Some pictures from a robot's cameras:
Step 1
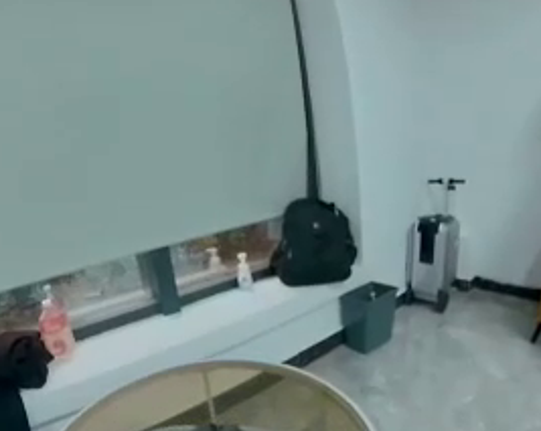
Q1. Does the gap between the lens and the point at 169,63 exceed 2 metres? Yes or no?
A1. No

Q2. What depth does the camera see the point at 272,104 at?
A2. 1.47 metres

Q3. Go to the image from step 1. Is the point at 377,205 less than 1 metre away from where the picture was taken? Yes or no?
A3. No

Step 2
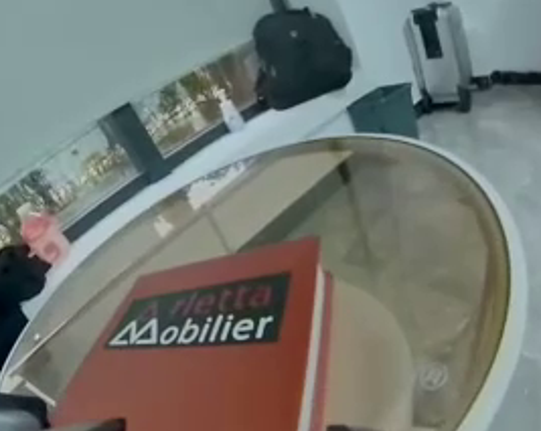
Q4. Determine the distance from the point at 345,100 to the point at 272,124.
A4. 0.37 metres

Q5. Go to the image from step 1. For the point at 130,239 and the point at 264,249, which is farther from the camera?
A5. The point at 264,249

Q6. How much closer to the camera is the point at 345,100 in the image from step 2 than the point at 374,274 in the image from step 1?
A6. 0.36 metres

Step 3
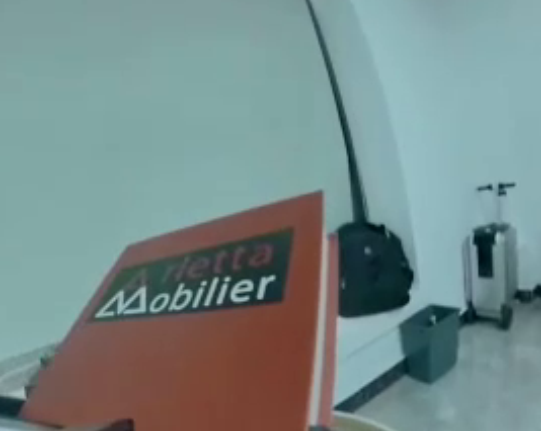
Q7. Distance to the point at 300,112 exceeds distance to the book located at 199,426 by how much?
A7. 1.34 metres

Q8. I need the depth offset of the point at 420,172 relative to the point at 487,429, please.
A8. 0.60 metres

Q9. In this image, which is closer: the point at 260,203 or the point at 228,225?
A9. The point at 228,225

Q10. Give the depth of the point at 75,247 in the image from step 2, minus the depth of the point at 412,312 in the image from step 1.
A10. -0.93 metres

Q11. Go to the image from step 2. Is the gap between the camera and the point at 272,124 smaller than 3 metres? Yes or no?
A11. Yes

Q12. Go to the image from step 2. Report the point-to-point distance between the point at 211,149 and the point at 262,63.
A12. 0.40 metres

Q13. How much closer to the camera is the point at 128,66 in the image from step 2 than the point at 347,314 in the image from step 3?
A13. 0.33 metres

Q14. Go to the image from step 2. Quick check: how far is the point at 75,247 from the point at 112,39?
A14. 0.70 metres

